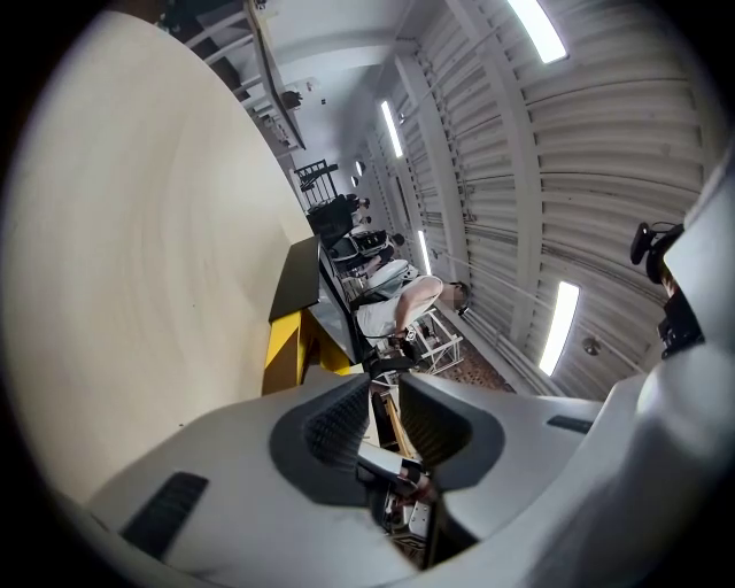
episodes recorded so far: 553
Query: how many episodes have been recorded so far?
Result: 553 episodes
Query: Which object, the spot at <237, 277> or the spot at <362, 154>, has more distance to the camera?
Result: the spot at <362, 154>
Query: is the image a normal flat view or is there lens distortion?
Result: strong fisheye distortion, dark corners
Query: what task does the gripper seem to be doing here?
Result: probably handling the black and yellow box
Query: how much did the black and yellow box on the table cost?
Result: The photo doesn't show a price, so I can't tell what it cost.
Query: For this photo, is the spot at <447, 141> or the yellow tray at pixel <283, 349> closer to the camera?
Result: the yellow tray at pixel <283, 349>
